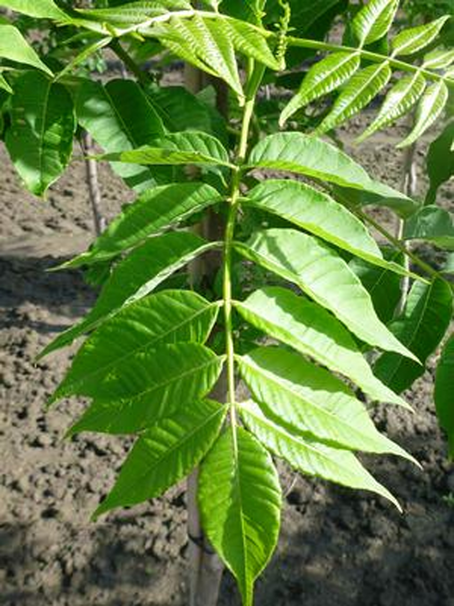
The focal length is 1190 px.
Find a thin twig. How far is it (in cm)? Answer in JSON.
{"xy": [92, 182], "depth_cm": 189.0}
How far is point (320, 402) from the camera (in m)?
0.564
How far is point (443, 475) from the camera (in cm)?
164.1
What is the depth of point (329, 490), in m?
1.615
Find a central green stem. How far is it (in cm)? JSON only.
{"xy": [227, 248], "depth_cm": 62.5}
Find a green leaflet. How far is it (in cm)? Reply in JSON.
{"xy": [321, 281], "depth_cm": 58.7}
